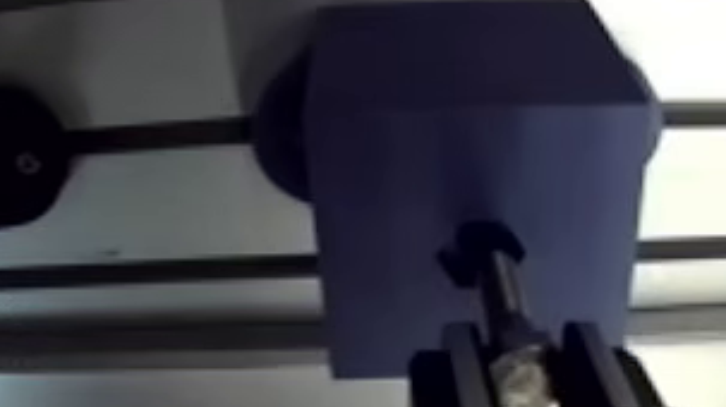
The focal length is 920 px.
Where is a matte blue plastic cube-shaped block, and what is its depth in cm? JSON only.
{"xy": [480, 108], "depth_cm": 18.9}
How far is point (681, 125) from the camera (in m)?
0.27
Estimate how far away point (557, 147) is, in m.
0.19
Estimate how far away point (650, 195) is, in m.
0.28
